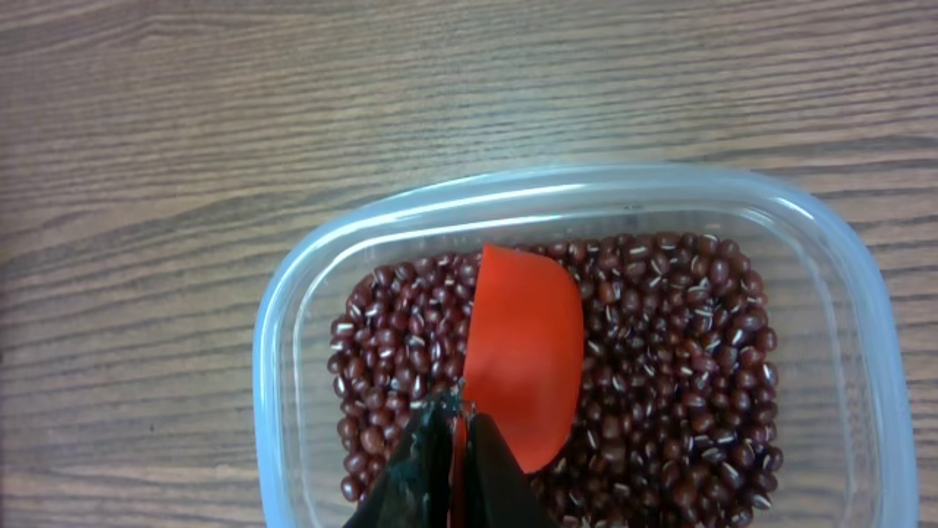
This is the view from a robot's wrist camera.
How much should the claw move across and up or down to aim at the bowl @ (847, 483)? Answer in a sentence.
Answer: You point straight at the bowl after moving 5.5 inches to the right and 2.9 inches down.
What is the depth gap between the gripper fingertips and the bowl, along the approach direction only? Answer in a sentence.
Answer: Depth-wise, along the approach, the bowl lies in front of the fingers by 2.0 inches.
